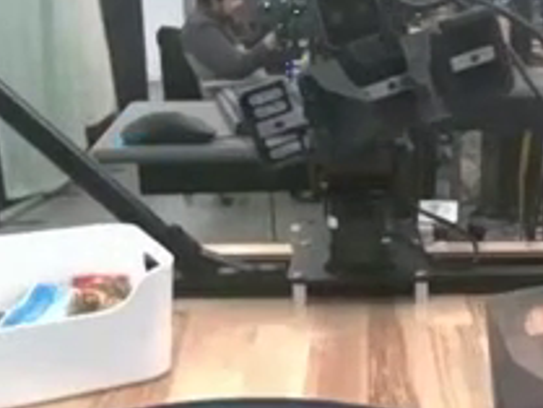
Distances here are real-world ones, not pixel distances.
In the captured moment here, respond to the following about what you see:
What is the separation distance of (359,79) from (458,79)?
0.222 feet

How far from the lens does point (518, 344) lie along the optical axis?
19.82 inches

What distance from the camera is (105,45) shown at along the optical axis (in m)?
4.894

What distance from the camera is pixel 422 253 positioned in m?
0.758

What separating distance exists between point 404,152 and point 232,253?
0.218 metres

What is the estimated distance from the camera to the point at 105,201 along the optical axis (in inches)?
30.27

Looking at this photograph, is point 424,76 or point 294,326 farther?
point 294,326

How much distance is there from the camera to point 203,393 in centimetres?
57.9

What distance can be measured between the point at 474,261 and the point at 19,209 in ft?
14.312

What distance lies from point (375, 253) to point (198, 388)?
233 millimetres

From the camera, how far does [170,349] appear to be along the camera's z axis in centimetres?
61.4

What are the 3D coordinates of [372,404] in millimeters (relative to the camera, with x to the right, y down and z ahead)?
(66, 130, 543)

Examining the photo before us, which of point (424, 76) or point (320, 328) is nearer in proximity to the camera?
point (424, 76)

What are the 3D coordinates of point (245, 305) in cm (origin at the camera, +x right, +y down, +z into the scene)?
(-2.0, 8.9, 74.7)

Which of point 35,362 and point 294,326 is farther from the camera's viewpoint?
point 294,326

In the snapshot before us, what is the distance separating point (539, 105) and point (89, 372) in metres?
0.807

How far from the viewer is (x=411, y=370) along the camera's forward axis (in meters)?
0.594

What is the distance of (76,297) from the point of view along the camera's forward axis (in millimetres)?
668

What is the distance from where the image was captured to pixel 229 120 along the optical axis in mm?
1355

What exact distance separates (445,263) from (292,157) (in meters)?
0.249

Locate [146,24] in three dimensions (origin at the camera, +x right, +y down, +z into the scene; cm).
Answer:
(-61.3, -92.0, 479.1)
